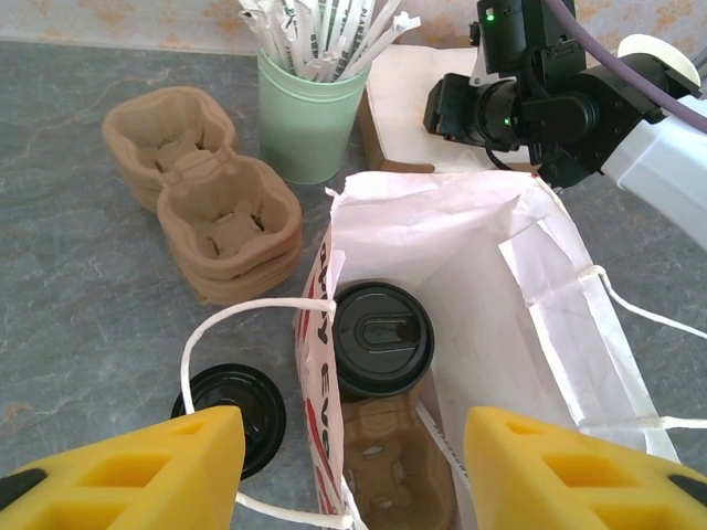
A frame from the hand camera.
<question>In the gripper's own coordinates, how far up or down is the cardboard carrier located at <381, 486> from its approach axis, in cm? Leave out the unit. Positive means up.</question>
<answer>-27.8</answer>
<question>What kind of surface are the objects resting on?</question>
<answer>A grey, stone-look countertop</answer>
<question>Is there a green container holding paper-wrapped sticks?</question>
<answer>Yes, there is.</answer>
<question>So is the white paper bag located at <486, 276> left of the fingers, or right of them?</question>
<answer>right</answer>
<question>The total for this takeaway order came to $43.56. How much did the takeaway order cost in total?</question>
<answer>$43.56</answer>
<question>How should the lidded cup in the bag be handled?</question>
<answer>Keep it upright and grip it gently.</answer>
